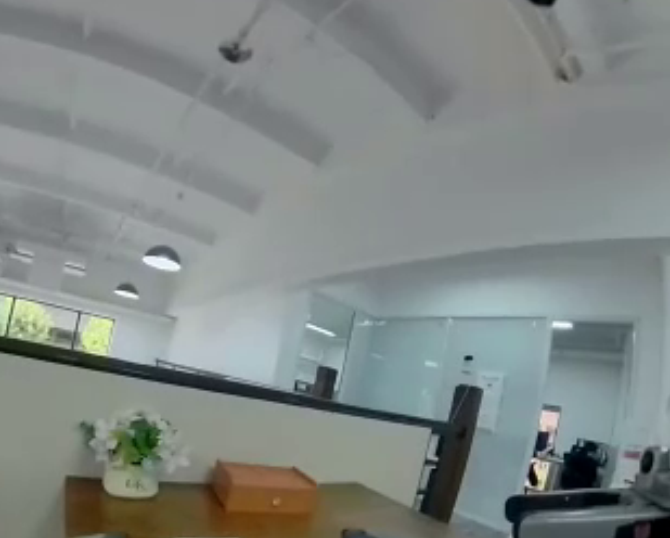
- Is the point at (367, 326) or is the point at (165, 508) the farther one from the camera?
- Looking at the point at (367, 326) and the point at (165, 508), the one further back is the point at (367, 326).
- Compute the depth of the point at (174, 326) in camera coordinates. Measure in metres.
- The camera sees the point at (174, 326) at a depth of 5.45m.
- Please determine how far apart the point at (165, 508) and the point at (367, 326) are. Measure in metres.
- The straight-line distance between the point at (165, 508) and the point at (367, 326) is 4.78m.
